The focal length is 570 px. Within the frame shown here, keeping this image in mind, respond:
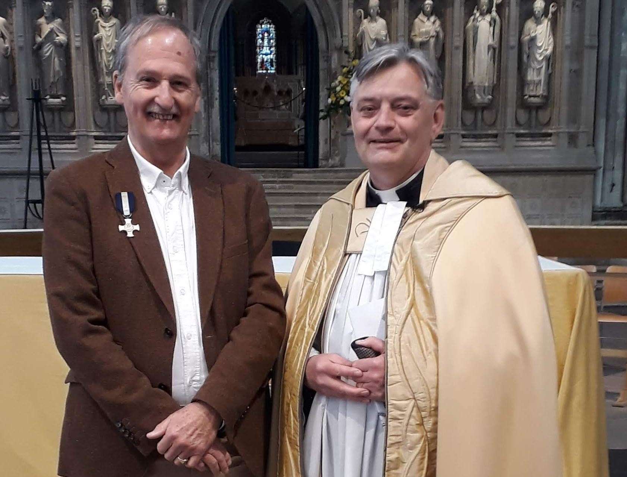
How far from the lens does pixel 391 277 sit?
1.52m

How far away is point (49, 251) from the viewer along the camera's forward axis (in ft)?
4.31

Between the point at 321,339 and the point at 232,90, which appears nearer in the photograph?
the point at 321,339

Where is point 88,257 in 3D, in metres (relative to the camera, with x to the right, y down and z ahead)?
(-0.52, 0.04, 1.32)

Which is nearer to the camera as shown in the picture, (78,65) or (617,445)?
(617,445)

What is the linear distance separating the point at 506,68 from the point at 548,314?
27.4 ft

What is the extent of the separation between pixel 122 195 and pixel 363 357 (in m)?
0.73

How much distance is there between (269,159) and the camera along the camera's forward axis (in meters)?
12.9

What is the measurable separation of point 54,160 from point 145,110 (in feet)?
28.1

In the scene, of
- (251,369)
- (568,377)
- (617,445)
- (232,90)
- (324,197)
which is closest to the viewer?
(251,369)

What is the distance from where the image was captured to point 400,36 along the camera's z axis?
8.78 m

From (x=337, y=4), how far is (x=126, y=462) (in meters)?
8.69

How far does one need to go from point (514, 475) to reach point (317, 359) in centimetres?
57

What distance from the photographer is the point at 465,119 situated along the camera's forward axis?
30.1 ft

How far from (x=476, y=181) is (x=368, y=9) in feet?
26.3

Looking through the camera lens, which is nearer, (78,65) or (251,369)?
(251,369)

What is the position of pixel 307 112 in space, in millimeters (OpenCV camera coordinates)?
(-101, -2209, 10023)

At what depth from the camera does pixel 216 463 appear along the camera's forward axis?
135 centimetres

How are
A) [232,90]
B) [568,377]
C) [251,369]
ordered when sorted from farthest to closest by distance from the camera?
1. [232,90]
2. [568,377]
3. [251,369]

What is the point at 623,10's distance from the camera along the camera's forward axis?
868cm

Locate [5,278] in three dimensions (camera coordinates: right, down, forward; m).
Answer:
(-1.23, 0.16, 2.29)

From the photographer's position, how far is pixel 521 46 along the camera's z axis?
8.86m

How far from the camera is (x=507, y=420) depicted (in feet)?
4.65
